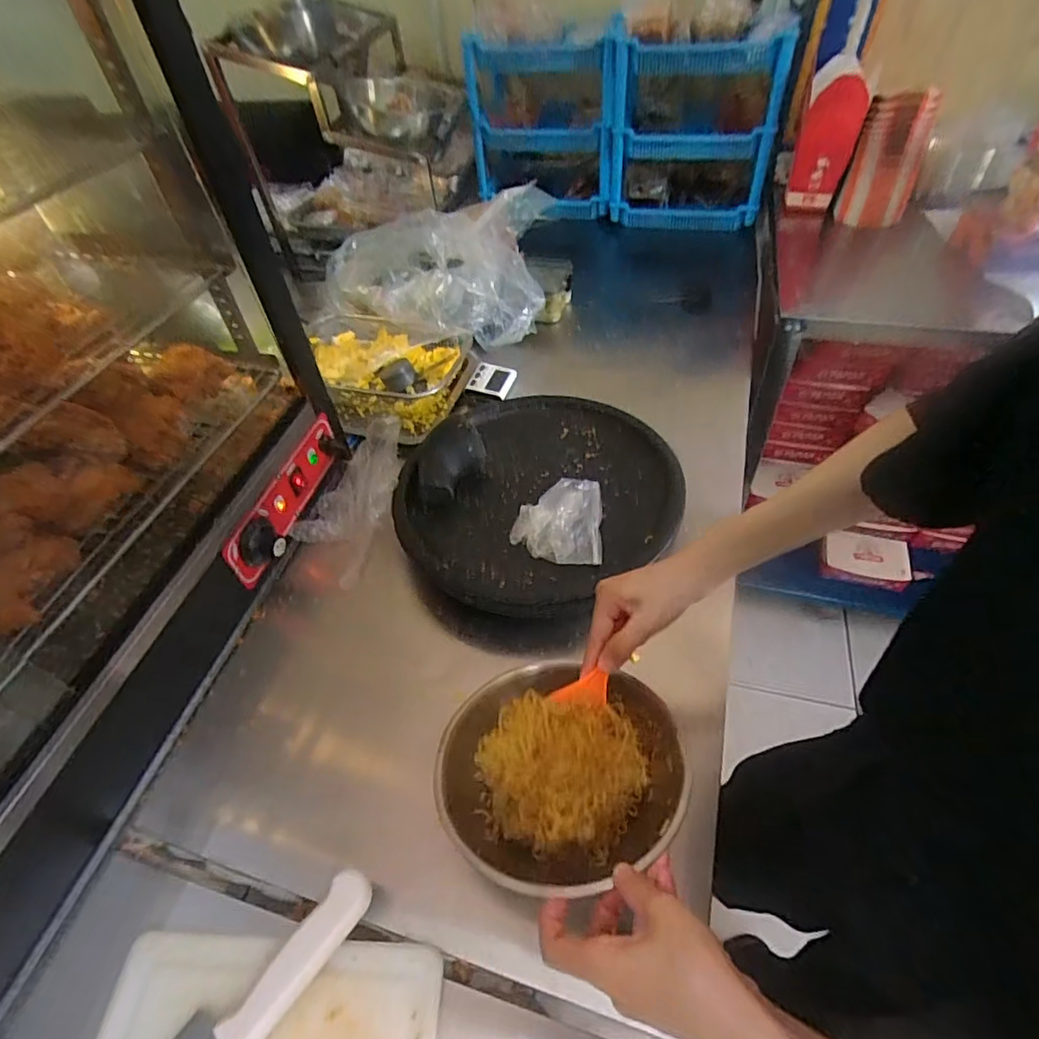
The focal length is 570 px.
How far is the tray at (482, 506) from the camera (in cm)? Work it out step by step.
Opposite edges: (391, 506), (685, 506)
Physical span ≈ 35.4 cm
Span in pixels = 685 - 391 = 294 px
Depth = focal length · physical span / span in pixels = 570 · 35.4 / 294 = 68.6 cm
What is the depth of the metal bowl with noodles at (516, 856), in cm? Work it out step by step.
Opposite edges: (434, 780), (690, 780)
Physical span ≈ 20.3 cm
Span in pixels = 690 - 434 = 256 px
Depth = focal length · physical span / span in pixels = 570 · 20.3 / 256 = 45.2 cm
